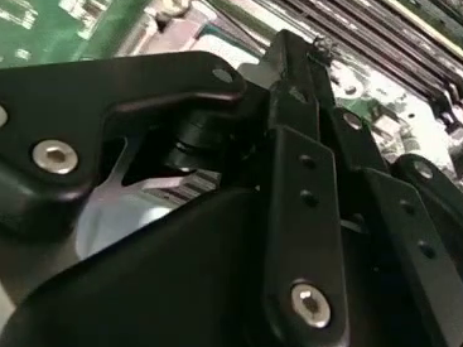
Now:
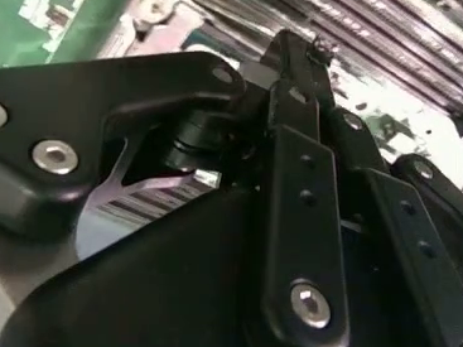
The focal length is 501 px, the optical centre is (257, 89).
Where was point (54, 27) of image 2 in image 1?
[89, 17]
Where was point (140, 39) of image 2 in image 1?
[161, 30]
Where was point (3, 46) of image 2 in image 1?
[45, 33]
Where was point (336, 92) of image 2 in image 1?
[331, 82]
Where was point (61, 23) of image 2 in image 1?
[94, 14]
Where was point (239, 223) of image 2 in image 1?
on the gripper
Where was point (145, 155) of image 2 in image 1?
on the gripper
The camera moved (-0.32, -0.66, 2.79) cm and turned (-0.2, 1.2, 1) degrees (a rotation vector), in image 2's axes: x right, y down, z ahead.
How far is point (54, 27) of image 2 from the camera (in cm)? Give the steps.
Match in image 1: (89, 17)
Lens distortion: small
With the camera's turn undone = (89, 17) rotated by (0.2, -1.2, -1) degrees = (76, 18)
Parallax in x = 76 - 54 = 22 px
Pixels from centre = 76 - 257 = -181 px
Depth = (focal length × move right - pixels from centre × move ahead) / parallax = (501 × (-0.32) - (-181) × 2.79) / 22 = (-160.32 - (-504.99)) / 22 = 344.67 / 22 = 15.7 cm
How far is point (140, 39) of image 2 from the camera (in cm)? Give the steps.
Match in image 1: (161, 30)
Lens distortion: small
With the camera's turn undone = (161, 30) rotated by (0.2, -1.2, -1) degrees = (149, 30)
Parallax in x = 149 - 140 = 9 px, too small to triangulate
Depth ≈ 16.1 cm
